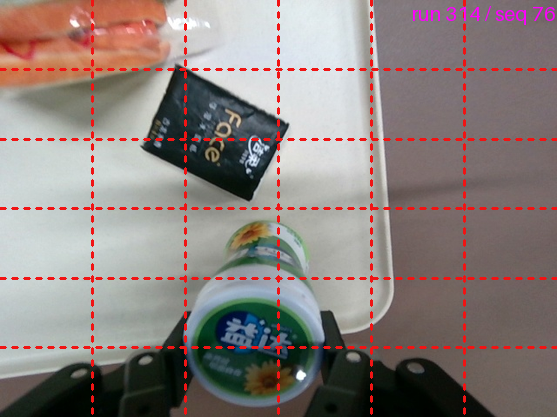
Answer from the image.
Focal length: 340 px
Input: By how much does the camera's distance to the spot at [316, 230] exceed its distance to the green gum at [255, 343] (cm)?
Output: 11.7 cm
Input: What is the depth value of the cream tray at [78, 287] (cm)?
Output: 25.1 cm
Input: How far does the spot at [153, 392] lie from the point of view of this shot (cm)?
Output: 8.4 cm
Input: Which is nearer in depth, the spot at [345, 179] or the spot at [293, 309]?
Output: The spot at [293, 309]
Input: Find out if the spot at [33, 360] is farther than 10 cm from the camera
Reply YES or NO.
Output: YES
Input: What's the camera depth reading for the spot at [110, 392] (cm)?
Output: 9.6 cm
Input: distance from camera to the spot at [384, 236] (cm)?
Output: 24.0 cm
